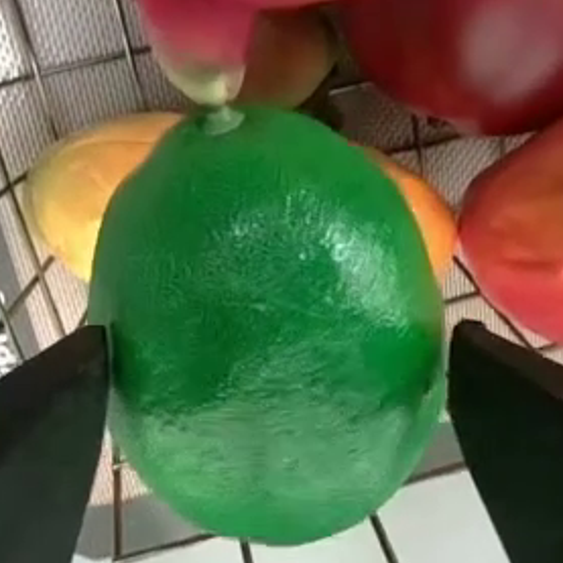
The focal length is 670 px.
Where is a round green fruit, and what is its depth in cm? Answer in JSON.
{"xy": [265, 324], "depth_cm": 9.4}
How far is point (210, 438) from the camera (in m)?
0.099
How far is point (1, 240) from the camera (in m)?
0.216
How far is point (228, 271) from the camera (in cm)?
9.4
